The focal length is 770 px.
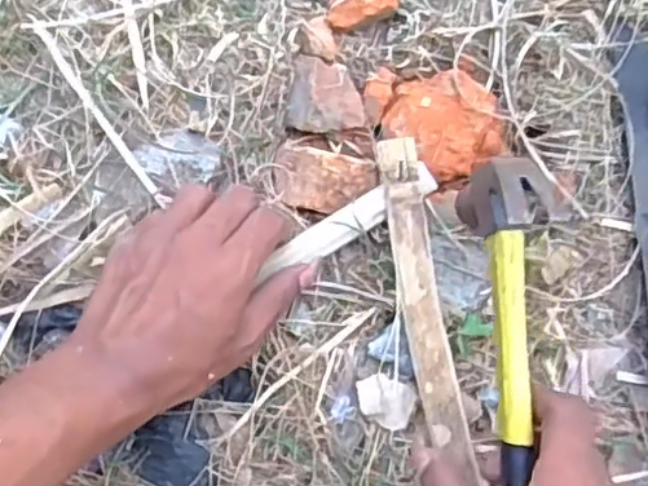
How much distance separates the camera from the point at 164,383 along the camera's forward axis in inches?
14.18

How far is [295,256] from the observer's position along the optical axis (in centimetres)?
42.4

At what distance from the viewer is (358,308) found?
427 mm

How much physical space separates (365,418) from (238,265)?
114 mm

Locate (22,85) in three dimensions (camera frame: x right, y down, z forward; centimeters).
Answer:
(-18.0, -9.4, 44.3)

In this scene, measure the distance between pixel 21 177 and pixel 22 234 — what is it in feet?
0.113

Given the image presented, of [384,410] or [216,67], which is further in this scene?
[216,67]

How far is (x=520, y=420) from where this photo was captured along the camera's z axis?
34.3 cm

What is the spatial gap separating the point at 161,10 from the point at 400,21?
0.146 m

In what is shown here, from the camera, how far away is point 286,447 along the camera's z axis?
1.364 feet

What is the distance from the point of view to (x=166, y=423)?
41.4 centimetres

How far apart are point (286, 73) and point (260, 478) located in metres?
0.236

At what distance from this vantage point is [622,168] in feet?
1.461

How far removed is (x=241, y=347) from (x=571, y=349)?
180mm

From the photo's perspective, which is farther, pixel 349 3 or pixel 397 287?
pixel 349 3

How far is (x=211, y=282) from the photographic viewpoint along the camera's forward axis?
0.361m

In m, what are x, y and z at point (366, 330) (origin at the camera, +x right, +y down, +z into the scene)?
(0.023, 0.049, 0.430)

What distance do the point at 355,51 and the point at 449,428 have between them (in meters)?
0.227

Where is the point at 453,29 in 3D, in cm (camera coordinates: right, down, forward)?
(7.7, -12.8, 46.7)

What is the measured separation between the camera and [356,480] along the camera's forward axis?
0.406 metres

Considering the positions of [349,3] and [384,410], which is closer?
[384,410]
